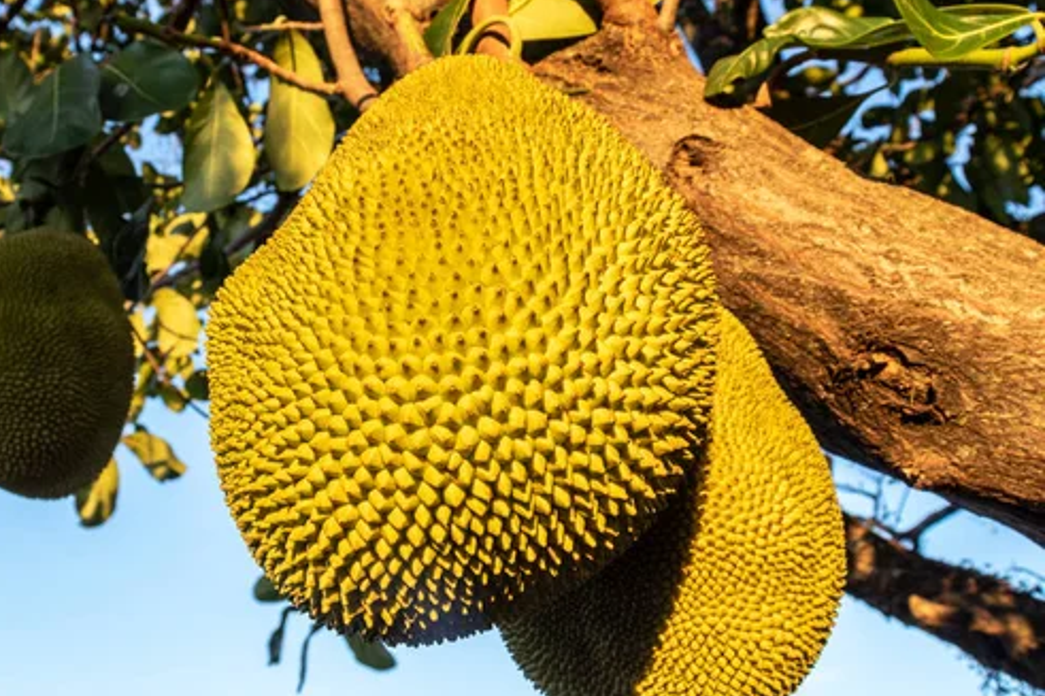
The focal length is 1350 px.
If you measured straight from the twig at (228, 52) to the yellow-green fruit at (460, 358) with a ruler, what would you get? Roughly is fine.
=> 467 millimetres.
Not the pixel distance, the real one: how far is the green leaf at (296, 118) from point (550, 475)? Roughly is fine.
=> 472 millimetres.
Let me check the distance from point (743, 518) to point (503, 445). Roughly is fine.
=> 194 millimetres.
